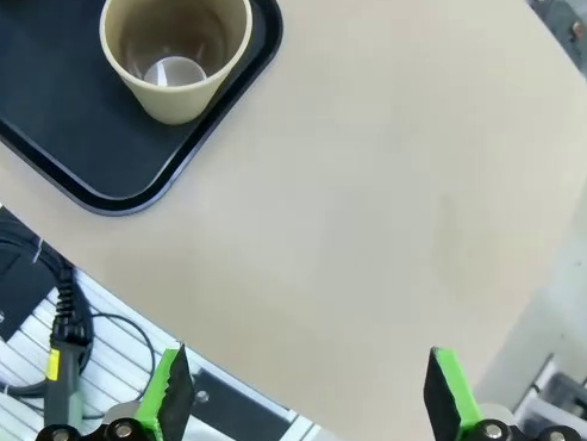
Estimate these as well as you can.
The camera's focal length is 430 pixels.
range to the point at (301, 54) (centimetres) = 40.4
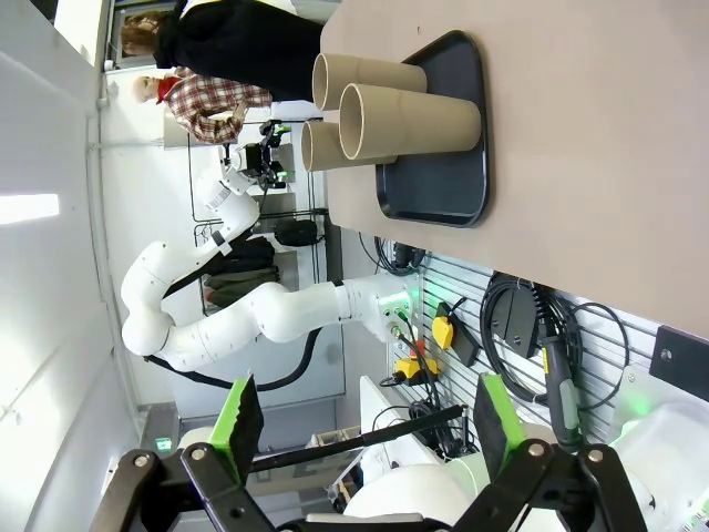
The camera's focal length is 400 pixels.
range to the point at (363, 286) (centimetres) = 99.1
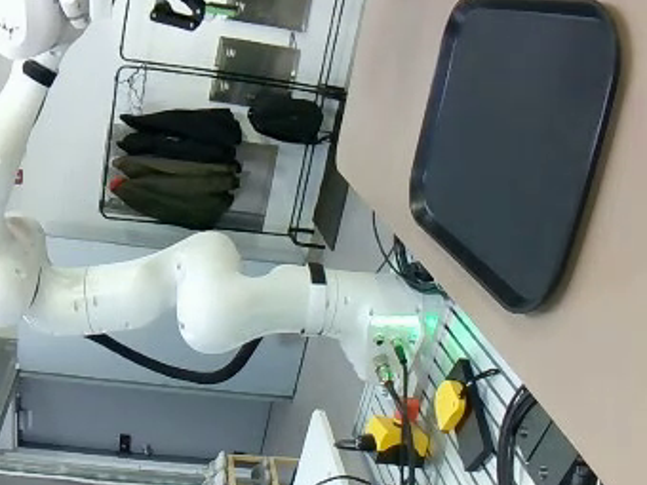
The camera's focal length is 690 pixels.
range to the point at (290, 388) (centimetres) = 461.5
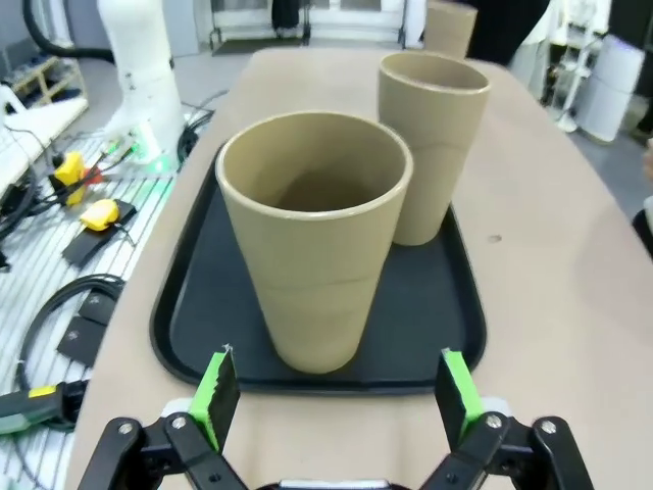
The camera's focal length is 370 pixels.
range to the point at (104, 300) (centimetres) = 44.4
